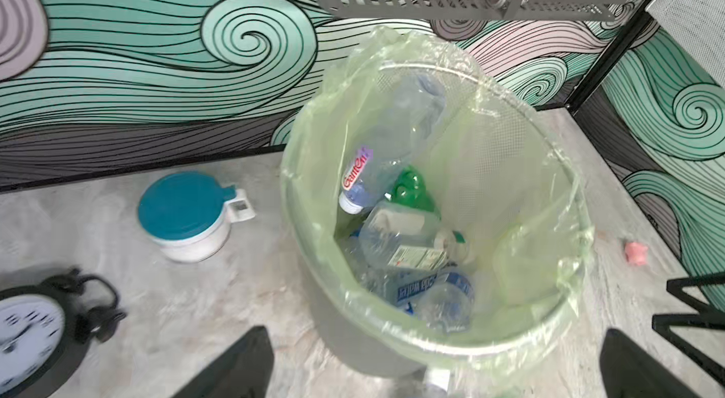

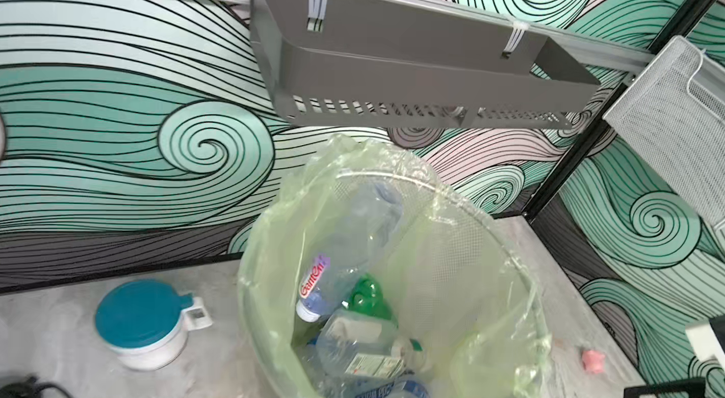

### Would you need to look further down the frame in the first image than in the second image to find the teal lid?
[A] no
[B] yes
[A]

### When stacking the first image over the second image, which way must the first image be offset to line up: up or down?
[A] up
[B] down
[B]

